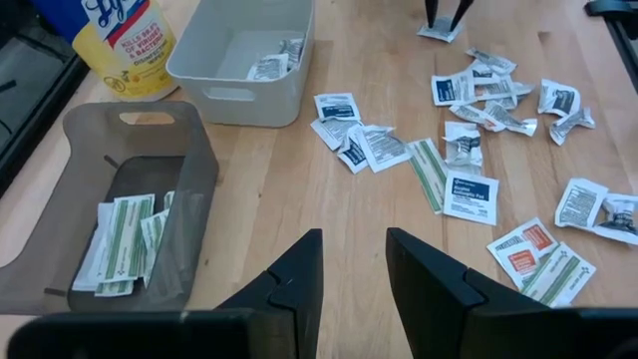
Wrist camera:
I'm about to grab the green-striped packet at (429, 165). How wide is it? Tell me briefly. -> In reality, the green-striped packet at (429, 165) is 33 mm wide.
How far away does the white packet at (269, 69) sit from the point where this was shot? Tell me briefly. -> The z-distance from the camera to the white packet at (269, 69) is 414 mm.
